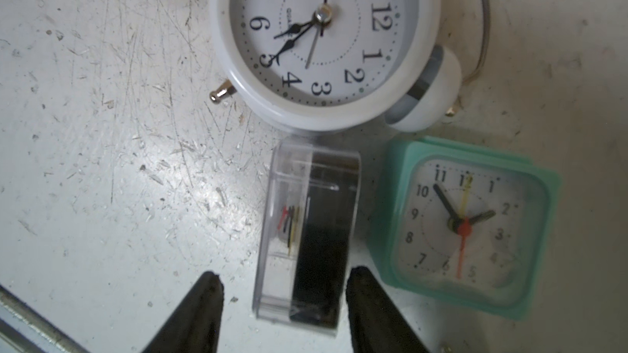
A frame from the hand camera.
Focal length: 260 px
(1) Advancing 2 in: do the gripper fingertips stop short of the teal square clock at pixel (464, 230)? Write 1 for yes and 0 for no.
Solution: 0
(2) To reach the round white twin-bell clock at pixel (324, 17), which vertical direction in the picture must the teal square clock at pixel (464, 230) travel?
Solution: up
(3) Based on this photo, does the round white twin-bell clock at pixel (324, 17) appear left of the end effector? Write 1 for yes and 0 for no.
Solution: 0
